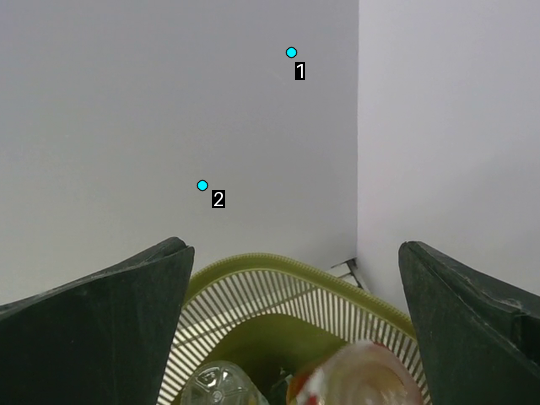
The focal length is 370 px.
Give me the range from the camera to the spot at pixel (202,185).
456 millimeters.
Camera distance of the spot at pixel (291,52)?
389 millimeters.
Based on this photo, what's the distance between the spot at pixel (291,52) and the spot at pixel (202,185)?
188 millimeters.
